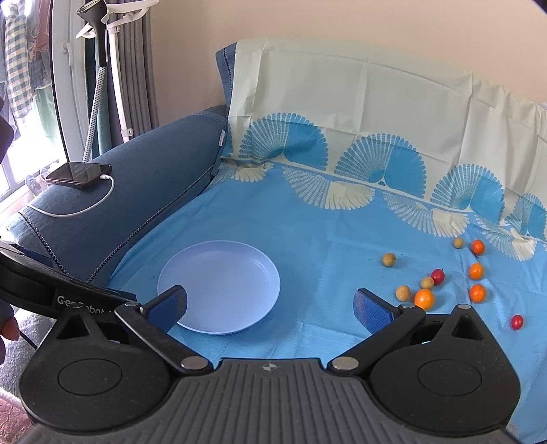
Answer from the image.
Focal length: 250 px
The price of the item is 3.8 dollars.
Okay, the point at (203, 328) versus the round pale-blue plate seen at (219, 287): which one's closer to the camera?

point at (203, 328)

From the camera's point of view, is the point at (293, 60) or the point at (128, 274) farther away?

point at (293, 60)

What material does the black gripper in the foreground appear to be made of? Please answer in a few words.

Black plastic

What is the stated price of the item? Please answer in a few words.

3.8 dollars

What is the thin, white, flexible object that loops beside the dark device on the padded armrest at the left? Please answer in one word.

Cable

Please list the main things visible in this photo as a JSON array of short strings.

["black gripper", "round shallow dish", "small fruit-like objects", "blue fabric with a fan pattern", "cream fabric", "dark blue padded armrest", "phone-like device", "cable", "curtain"]

